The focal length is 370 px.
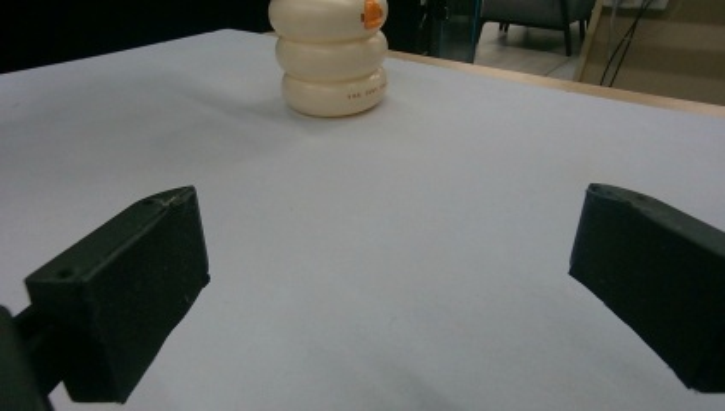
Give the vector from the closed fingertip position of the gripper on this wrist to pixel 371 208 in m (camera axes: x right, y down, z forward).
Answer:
(-0.003, -0.005, 0.118)

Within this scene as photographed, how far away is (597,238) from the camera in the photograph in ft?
0.28

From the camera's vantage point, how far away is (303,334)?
0.16 m

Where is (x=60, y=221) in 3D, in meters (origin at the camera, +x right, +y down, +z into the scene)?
(-0.190, 0.010, 0.232)

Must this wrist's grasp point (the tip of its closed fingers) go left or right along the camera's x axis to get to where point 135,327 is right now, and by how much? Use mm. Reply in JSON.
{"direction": "left", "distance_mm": 49}

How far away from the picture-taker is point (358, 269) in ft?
0.62

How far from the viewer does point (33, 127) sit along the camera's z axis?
34.9 cm

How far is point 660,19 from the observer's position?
1.14m

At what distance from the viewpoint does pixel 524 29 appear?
12.092 ft

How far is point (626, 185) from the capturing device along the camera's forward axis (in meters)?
0.24

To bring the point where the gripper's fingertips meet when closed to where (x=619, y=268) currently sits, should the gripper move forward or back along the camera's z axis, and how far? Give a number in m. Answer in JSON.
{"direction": "back", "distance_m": 0.033}

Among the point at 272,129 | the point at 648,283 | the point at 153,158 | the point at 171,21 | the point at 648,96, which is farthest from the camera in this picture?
the point at 171,21

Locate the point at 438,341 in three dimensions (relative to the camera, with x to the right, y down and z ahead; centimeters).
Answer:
(3.2, 5.7, 15.4)

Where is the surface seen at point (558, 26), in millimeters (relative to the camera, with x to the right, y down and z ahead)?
(1524, -1385, 2863)

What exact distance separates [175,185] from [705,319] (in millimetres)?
275

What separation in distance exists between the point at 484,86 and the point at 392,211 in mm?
243

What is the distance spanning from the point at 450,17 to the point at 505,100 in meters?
1.52

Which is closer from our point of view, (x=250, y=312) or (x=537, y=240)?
(x=250, y=312)

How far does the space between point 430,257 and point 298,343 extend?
7.9 centimetres

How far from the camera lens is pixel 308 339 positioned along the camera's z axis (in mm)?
158

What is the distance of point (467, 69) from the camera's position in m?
0.51

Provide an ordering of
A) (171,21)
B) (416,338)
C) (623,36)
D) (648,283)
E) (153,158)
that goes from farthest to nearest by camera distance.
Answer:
1. (623,36)
2. (171,21)
3. (153,158)
4. (416,338)
5. (648,283)

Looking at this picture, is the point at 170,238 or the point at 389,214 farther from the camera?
the point at 389,214

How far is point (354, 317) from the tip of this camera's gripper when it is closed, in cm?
7.0

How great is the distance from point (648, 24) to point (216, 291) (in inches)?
59.29

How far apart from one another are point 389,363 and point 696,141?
0.30 metres

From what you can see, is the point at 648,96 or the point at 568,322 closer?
the point at 568,322
